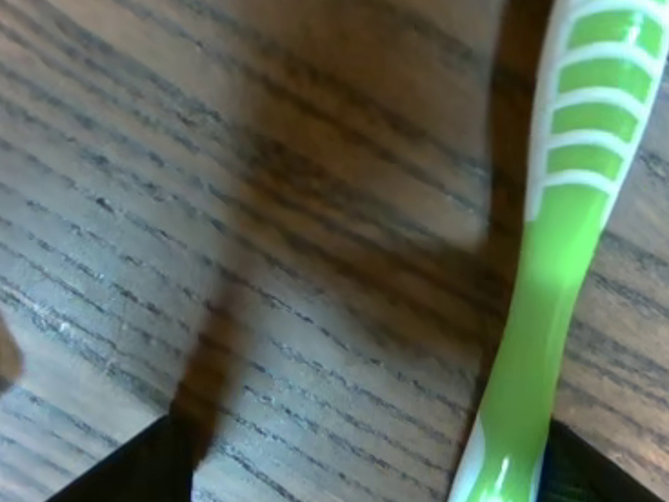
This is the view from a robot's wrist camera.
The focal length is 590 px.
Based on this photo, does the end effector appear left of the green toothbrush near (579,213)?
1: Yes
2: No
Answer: 1
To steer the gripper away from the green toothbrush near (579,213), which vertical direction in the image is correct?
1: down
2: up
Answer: 1
